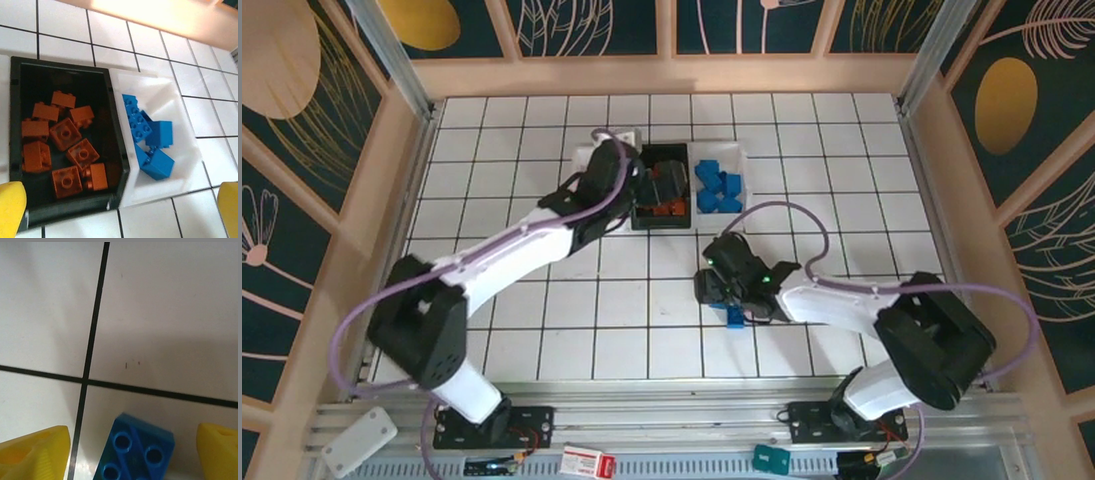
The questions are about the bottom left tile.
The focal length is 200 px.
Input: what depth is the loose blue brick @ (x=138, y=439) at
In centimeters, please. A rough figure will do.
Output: roughly 10 centimeters
